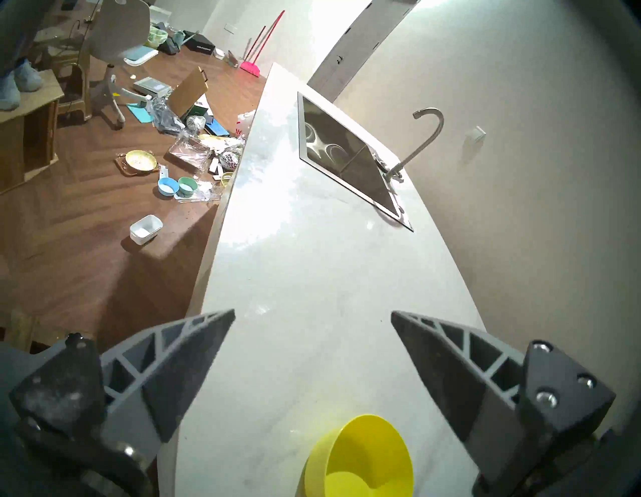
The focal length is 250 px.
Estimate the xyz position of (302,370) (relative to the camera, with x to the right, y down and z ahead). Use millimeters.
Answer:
(-16, 138, 261)

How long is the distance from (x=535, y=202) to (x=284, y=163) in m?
1.041

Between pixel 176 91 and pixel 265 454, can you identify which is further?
pixel 176 91

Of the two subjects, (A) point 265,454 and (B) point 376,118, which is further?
(B) point 376,118

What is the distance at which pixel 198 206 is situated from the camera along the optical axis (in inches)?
56.61

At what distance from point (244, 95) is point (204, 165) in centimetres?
175.8

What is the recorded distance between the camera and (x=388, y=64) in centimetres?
205.4

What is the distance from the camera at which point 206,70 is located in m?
2.632

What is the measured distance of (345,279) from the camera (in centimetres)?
40.5

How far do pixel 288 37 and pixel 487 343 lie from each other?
4485 mm

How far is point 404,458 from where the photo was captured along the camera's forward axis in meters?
0.218

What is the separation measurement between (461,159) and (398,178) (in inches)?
24.19

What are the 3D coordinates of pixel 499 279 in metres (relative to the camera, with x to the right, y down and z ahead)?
(0.751, 0.141, 0.922)

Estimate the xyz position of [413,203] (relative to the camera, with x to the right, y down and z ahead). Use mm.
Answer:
(403, -175, 993)

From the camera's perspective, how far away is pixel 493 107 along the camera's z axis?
1124mm

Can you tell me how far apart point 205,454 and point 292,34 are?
14.805 feet

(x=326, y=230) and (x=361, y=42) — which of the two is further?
(x=361, y=42)

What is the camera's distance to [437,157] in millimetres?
1357

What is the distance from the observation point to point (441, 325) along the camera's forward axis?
8.7cm

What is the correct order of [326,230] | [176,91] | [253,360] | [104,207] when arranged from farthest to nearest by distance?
[176,91] > [104,207] > [326,230] > [253,360]

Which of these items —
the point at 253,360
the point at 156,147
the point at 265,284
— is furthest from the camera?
the point at 156,147

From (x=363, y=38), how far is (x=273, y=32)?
142.6 cm

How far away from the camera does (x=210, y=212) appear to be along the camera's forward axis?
57.88 inches
